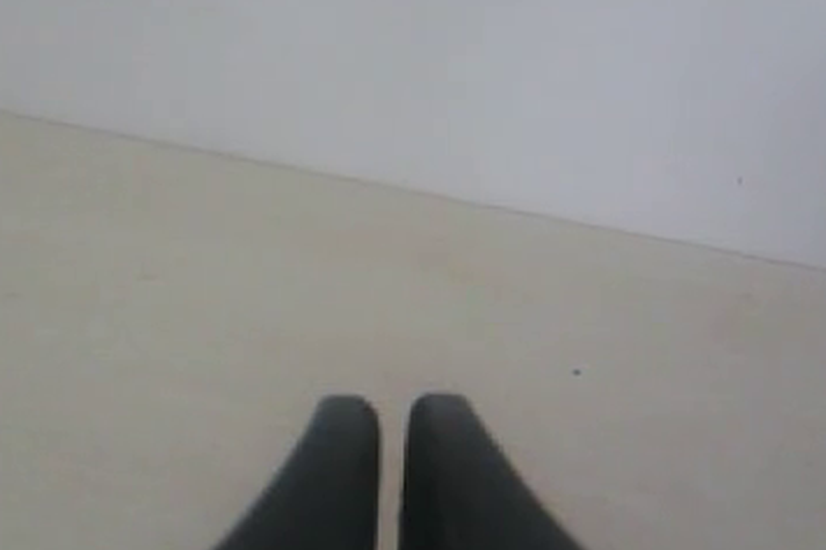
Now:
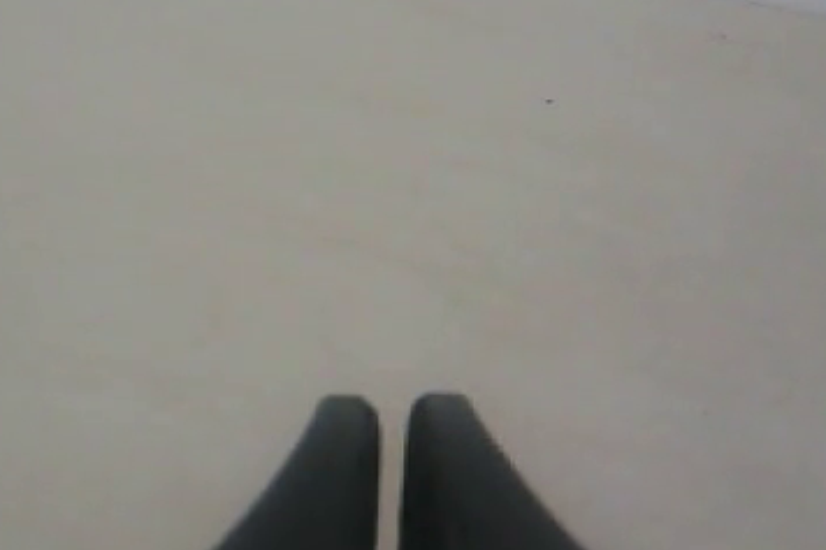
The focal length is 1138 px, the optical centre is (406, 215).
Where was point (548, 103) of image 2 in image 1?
[587, 383]
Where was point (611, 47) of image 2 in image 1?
[647, 321]
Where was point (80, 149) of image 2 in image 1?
[125, 447]
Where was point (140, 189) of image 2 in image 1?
[182, 489]
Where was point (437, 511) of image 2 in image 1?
on the gripper
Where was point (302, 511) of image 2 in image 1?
on the gripper
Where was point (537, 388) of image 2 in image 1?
out of view
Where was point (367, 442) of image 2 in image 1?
on the gripper
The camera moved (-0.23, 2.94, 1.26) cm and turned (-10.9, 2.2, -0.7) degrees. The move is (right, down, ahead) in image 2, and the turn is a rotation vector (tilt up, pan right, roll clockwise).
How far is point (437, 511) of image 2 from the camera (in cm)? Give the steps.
Same point in image 1: it moves with the camera, so can't triangulate
Depth by eye ≈ 9.1 cm
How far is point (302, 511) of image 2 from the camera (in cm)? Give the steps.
Same point in image 1: it moves with the camera, so can't triangulate
Depth by eye ≈ 8.9 cm
